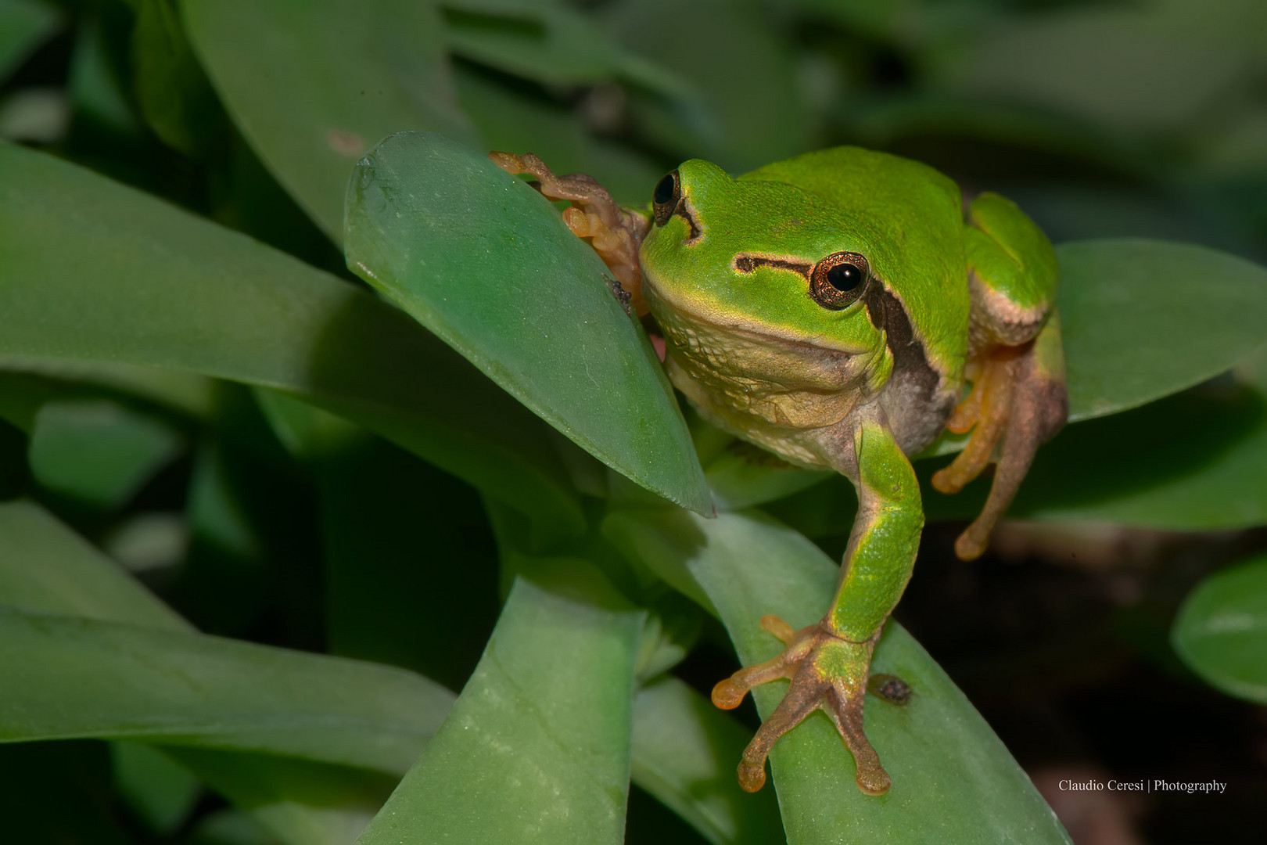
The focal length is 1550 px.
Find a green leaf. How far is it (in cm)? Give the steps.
Location: (518, 303)
Edge pixels: (369, 156), (711, 505)
Size in pixels = sqrt((711 - 369)^2 + (505 - 156)^2) = 489 px
Real size: about 2.6 cm
Distance from the camera = focal length * real size / size in pixels = 1550 * 2.6 / 489 = 8.2 cm
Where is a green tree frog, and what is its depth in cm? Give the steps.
Location: (840, 365)
Edge pixels: (790, 163), (886, 791)
Size in pixels = sqrt((886 - 790)^2 + (791 - 163)^2) = 635 px
Real size: about 4.3 cm
Distance from the camera = focal length * real size / size in pixels = 1550 * 4.3 / 635 = 10.5 cm
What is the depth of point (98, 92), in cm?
12.1
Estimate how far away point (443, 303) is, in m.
0.077
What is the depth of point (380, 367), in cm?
9.7
